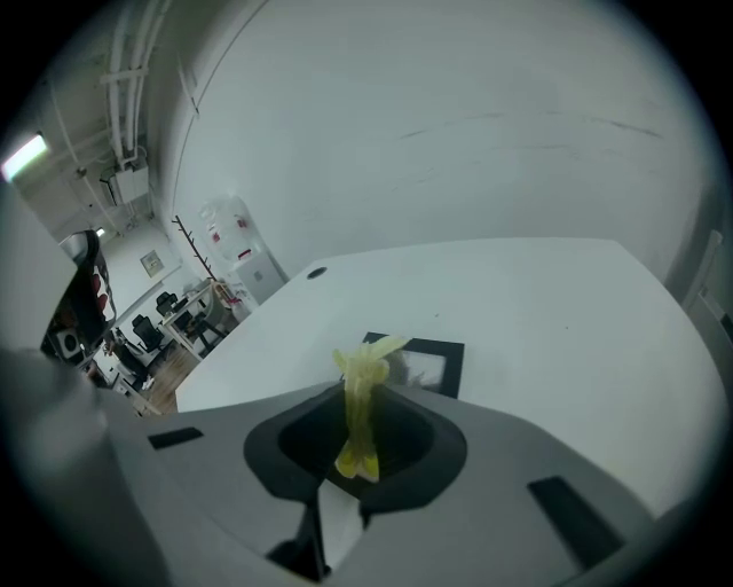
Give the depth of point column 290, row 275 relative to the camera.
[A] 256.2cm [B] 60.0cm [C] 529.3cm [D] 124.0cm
D
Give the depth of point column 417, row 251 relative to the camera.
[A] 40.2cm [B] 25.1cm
A
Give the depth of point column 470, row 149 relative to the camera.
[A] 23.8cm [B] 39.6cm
B
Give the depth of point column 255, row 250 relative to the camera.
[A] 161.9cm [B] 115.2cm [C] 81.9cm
B
